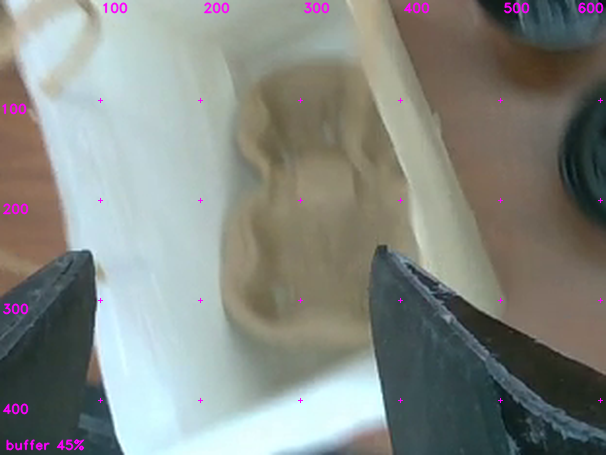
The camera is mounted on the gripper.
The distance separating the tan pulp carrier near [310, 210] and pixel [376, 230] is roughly 3.9 centimeters.
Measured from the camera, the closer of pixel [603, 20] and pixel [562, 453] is pixel [562, 453].
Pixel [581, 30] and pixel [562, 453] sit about 35.7 centimeters from each other.
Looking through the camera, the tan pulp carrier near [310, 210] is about 43.7 centimeters away.
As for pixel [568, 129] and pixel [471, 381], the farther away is pixel [568, 129].
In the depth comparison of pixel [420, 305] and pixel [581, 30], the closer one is pixel [420, 305].
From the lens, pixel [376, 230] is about 43.7 centimeters away.
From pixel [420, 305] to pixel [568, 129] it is 29.8 centimeters.
